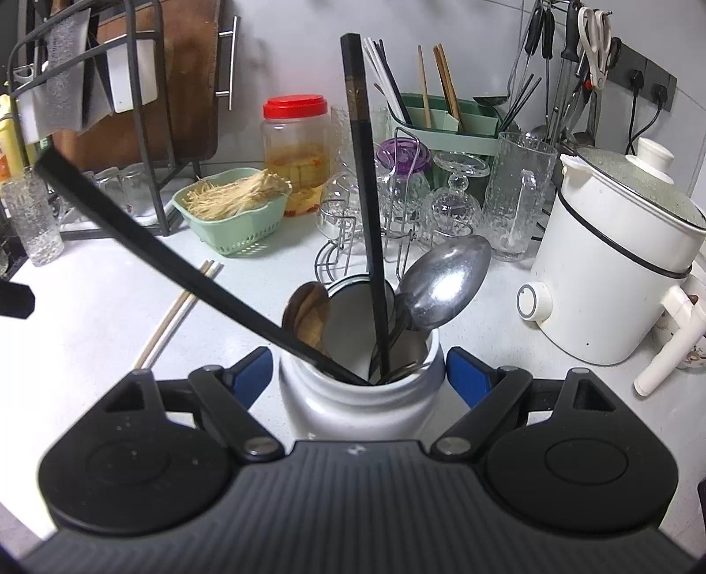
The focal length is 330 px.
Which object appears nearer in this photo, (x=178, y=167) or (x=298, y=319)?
(x=298, y=319)

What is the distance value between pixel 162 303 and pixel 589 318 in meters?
0.437

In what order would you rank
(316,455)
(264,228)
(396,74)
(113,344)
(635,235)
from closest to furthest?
(316,455)
(635,235)
(113,344)
(264,228)
(396,74)

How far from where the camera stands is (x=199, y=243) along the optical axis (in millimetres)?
405

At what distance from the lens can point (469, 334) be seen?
30.5 centimetres

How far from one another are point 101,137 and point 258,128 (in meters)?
0.291

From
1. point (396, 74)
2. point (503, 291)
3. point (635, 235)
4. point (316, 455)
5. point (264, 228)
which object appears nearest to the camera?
point (316, 455)

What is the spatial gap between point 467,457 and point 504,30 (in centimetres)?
56.3

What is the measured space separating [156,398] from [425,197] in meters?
0.323

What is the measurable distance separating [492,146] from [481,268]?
33.8cm

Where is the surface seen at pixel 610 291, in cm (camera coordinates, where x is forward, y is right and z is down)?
(21.9, 21.6, 1.5)

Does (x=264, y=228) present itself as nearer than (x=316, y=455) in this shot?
No

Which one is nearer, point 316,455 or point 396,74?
point 316,455

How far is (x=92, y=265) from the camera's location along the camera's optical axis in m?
0.360

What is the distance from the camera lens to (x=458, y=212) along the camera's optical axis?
1.087ft

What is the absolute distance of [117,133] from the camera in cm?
39.4

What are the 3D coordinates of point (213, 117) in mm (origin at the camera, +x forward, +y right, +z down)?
(410, -214, -231)

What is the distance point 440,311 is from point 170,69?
51.9 centimetres

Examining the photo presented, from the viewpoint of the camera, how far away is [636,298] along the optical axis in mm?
205

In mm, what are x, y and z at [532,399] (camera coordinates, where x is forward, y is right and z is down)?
(76, 48, 34)

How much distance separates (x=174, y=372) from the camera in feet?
0.825

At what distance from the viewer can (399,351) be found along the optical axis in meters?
0.138

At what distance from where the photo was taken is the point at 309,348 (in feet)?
0.339
